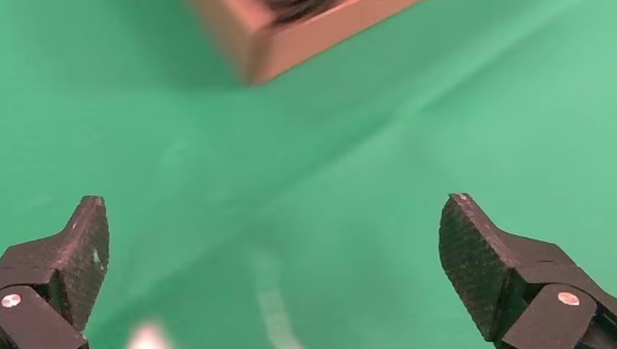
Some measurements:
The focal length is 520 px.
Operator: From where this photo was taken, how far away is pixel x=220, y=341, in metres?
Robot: Estimated at 0.259 metres.
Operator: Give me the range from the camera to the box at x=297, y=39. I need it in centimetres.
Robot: 29.8 centimetres, roughly.
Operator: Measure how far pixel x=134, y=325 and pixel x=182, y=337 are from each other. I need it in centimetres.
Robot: Best guess: 2.6 centimetres.
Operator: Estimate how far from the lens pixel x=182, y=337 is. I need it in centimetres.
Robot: 25.5 centimetres from the camera.
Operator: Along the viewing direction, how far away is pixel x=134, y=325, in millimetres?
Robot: Looks like 252 millimetres.
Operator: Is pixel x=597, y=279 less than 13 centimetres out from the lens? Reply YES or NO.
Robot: NO
